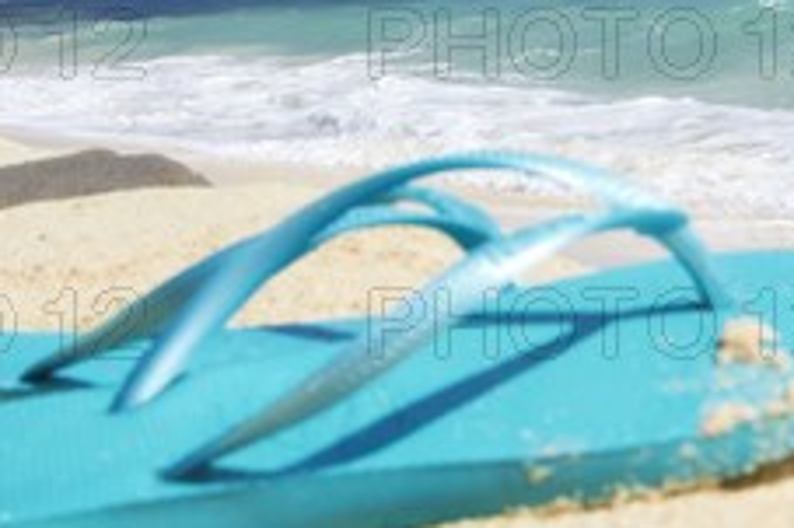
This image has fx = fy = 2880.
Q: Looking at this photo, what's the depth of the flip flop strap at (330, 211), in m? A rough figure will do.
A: ~0.61 meters
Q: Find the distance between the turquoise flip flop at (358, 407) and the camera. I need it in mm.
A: ~586 millimeters
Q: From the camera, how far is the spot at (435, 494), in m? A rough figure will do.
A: ~0.57 meters
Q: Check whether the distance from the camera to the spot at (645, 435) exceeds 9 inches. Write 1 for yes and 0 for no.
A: 1
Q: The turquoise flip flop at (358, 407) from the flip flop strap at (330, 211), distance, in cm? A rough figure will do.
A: ~5 centimeters
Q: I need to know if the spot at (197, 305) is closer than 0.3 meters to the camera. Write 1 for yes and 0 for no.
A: 0
